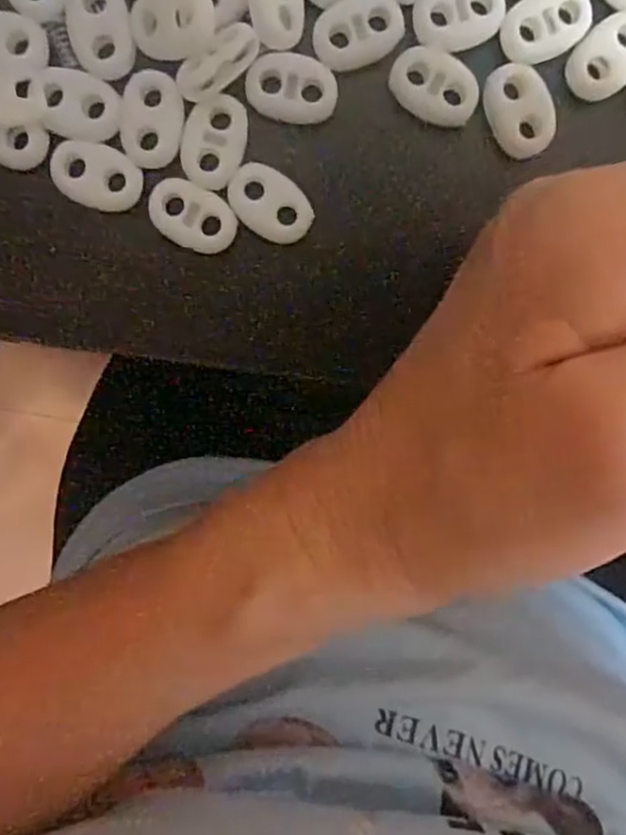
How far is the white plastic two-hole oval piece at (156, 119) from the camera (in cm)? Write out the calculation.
Edge pixels: (155, 70), (149, 169)
Real size ≈ 2.4 cm
Size in pixels = √((155 − 149)² + (169 − 70)²) = 99 px
Focal length ≈ 660 px
Distance = focal length × real size ÷ size in pixels = 660 × 2.4 ÷ 99 = 16.0 cm
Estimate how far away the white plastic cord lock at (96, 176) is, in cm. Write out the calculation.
Edge pixels: (50, 176), (143, 176)
Real size ≈ 2.3 cm
Size in pixels = 143 − 50 = 93 px
Distance = focal length × real size ÷ size in pixels = 660 × 2.3 ÷ 93 = 16.3 cm
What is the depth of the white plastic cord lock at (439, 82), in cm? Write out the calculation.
Edge pixels: (392, 65), (476, 108)
Real size ≈ 2.3 cm
Size in pixels = √((476 − 392)² + (108 − 65)²) = 94 px
Distance = focal length × real size ÷ size in pixels = 660 × 2.3 ÷ 94 = 16.1 cm
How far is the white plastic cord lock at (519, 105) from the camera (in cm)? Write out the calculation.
Edge pixels: (519, 63), (519, 160)
Real size ≈ 2.4 cm
Size in pixels = 160 − 63 = 97 px
Distance = focal length × real size ÷ size in pixels = 660 × 2.4 ÷ 97 = 16.3 cm
